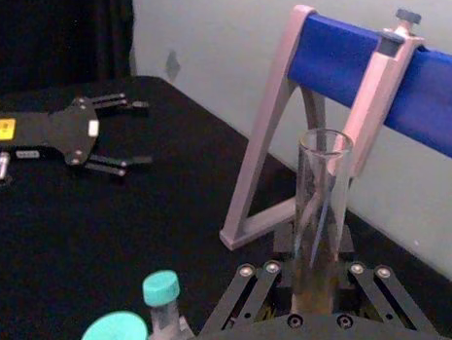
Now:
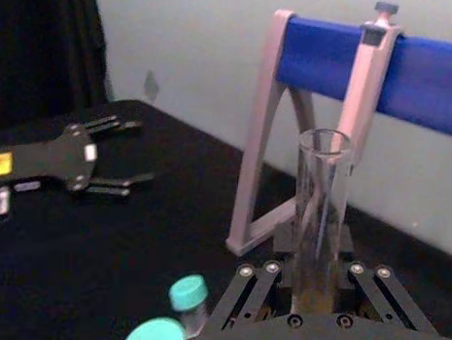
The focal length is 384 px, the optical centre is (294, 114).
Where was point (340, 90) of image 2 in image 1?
[350, 95]
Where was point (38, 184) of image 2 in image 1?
[38, 154]
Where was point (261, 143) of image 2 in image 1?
[266, 138]
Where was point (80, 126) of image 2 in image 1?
[87, 100]
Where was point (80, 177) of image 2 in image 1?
[79, 152]
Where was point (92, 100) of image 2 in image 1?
[115, 72]
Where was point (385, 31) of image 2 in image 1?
[403, 41]
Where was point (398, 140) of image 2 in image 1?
[408, 155]
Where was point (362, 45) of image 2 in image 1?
[376, 52]
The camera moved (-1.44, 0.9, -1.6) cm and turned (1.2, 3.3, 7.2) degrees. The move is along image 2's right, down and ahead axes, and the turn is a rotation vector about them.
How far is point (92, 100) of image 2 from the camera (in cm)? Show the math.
Match in image 1: (115, 72)
Lens distortion: small
Without the rotation = (115, 72) rotated by (-1.2, -3.3, -7.2) degrees = (84, 104)
Shift in x = 84 - 92 = -8 px, too small to triangulate
Depth by eye ≈ 95.6 cm
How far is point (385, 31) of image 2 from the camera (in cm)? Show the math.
Match in image 1: (403, 41)
Lens distortion: small
Without the rotation = (403, 41) rotated by (-1.2, -3.3, -7.2) degrees = (370, 39)
Shift in x = 370 - 385 = -15 px
Pixels from centre = 370 - 294 = 76 px
Depth = (focal length * move right - pixels from centre * move ahead) / shift = (384 * (-1.44) - 76 * (-1.6)) / (-15) = (-552.96 - (-121.6)) / (-15) = -431.36 / (-15) = 28.8 cm
